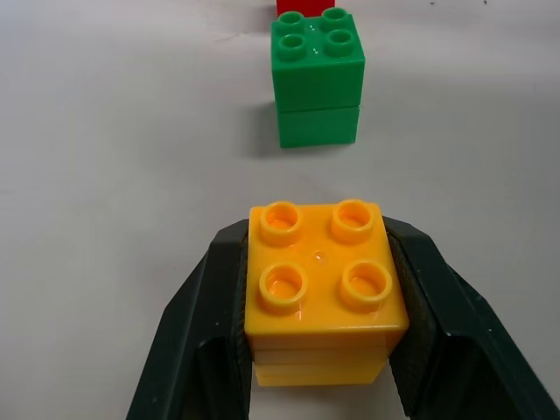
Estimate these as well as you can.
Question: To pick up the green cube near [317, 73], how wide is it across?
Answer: 2.9 cm

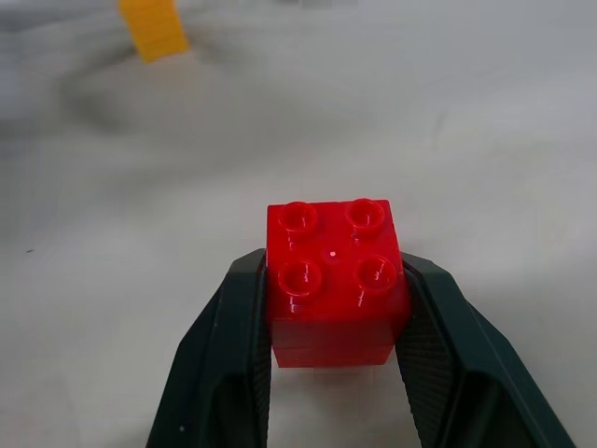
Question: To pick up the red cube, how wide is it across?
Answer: 2.9 cm

